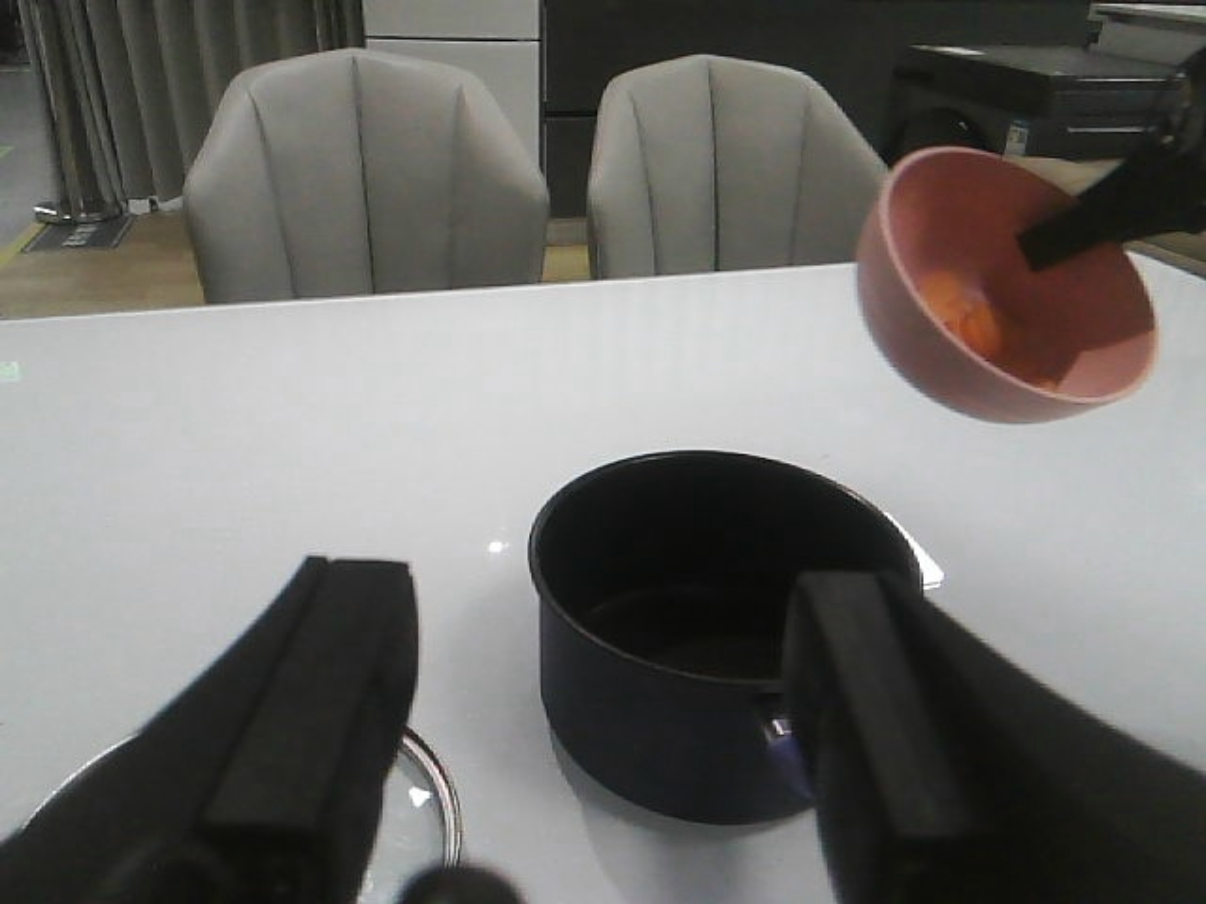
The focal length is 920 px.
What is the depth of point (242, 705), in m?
0.080
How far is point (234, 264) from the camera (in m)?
1.209
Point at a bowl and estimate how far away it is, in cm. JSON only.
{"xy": [1010, 343], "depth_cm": 42.6}
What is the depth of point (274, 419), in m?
0.681
